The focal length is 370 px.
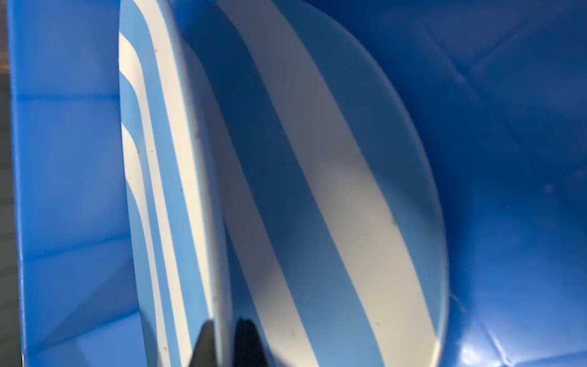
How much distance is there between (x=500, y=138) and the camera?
0.377 ft

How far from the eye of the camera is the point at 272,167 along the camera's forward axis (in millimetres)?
164

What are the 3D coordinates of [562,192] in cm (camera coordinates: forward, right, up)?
(10.8, 6.7, -0.1)

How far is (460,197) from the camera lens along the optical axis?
0.125 m

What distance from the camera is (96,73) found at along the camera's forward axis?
20.9 centimetres

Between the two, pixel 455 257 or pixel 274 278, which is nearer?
pixel 455 257

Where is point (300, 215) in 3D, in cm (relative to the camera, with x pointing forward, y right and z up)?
(15.8, 0.2, -1.2)

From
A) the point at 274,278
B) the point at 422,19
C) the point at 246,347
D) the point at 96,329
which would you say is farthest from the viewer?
the point at 96,329

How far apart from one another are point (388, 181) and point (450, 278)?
3.4cm

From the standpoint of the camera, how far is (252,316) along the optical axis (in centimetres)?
18.7

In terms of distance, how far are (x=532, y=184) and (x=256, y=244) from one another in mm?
108

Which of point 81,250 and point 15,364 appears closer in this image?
point 81,250

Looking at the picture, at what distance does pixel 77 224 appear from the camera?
23.0cm

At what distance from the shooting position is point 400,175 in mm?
126

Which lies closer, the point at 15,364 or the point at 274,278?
the point at 274,278

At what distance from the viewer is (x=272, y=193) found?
0.166 m

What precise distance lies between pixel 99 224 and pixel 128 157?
0.087 metres

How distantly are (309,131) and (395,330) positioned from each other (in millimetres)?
71

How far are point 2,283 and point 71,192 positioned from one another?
1.611ft

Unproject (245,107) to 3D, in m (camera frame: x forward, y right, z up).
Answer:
(0.169, -0.023, 0.034)

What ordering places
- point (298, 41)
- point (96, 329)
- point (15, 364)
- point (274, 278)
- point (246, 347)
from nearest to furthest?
point (246, 347)
point (298, 41)
point (274, 278)
point (96, 329)
point (15, 364)

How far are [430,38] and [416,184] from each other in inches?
1.72

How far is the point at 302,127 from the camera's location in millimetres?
150
